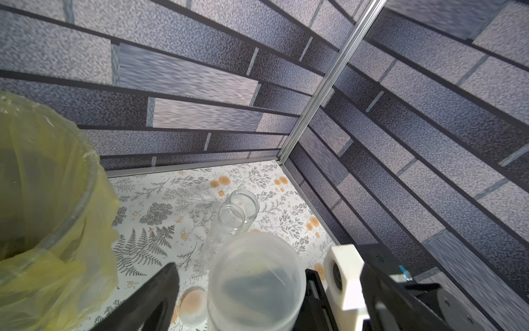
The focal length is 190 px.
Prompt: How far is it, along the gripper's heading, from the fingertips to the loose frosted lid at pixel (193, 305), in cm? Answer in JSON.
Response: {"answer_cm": 14.8}

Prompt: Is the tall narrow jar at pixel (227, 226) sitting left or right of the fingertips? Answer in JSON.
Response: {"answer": "left"}

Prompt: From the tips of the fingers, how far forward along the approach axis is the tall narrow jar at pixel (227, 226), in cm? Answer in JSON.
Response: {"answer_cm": 17.9}

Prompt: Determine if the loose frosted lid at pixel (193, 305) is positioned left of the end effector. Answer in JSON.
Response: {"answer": true}

